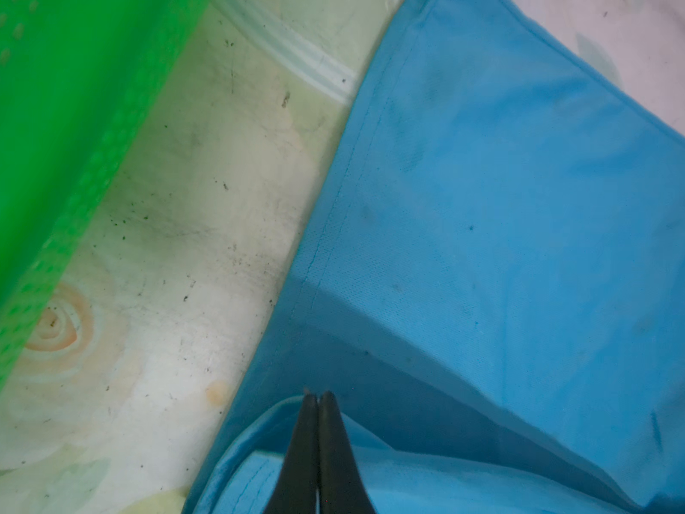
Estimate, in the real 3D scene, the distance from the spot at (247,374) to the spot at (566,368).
0.200 m or so.
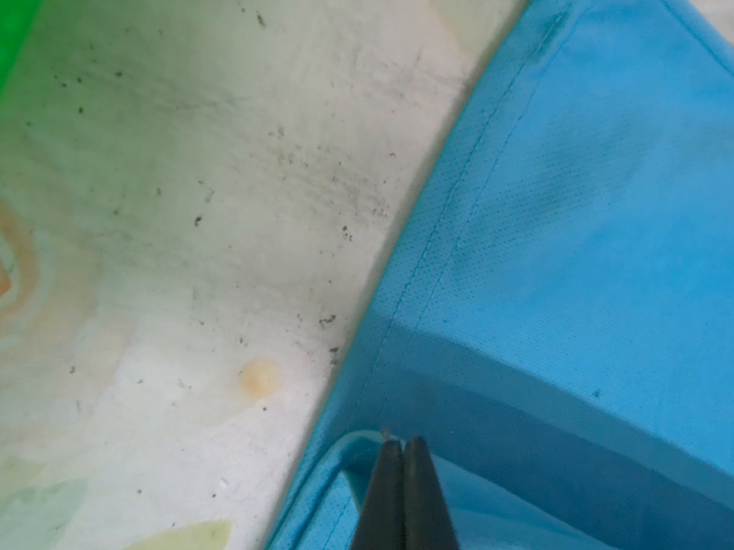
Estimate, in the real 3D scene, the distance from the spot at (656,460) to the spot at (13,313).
0.216 m or so.
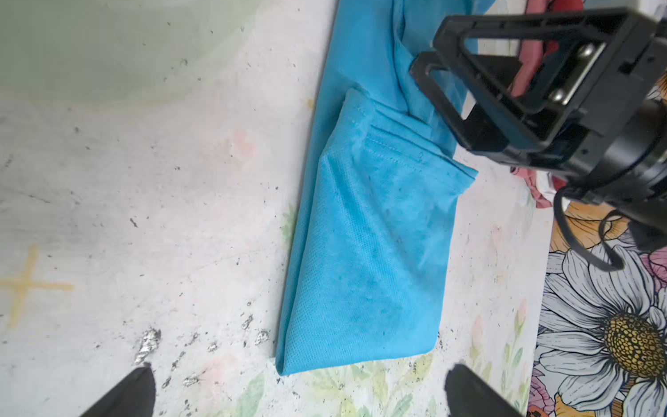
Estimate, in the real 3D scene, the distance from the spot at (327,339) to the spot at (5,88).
0.206 m or so.
